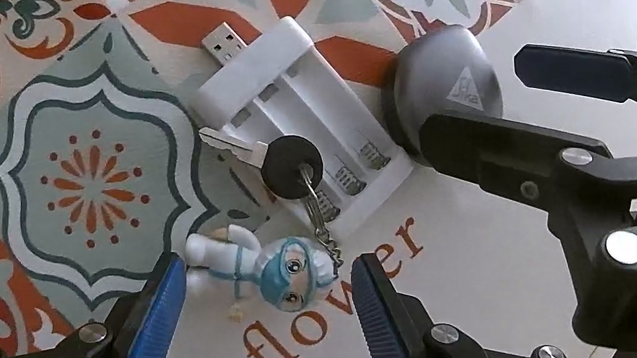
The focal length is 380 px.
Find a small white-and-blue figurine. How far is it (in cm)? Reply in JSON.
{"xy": [291, 271], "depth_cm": 11.7}
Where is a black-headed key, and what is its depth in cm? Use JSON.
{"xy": [280, 160], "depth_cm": 13.1}
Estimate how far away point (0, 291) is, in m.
0.122
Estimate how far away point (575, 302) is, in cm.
18.1
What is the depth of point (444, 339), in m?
0.071
